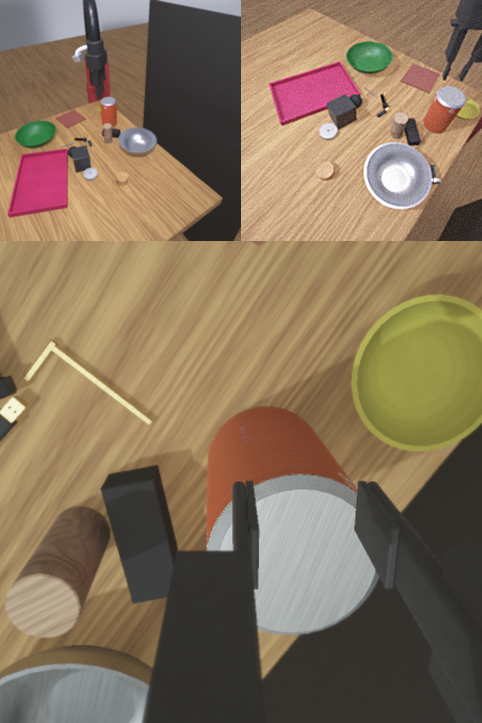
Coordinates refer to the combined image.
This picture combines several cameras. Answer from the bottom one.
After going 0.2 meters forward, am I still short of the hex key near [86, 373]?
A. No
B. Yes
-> A. No
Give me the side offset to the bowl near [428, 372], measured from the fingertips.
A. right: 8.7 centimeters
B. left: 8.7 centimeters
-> A. right: 8.7 centimeters
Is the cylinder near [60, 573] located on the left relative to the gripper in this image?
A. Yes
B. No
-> A. Yes
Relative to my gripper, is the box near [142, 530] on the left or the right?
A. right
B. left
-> B. left
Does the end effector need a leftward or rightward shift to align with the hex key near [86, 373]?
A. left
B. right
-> A. left
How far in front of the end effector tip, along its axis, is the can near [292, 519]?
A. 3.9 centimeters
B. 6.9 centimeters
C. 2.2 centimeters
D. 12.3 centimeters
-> C. 2.2 centimeters
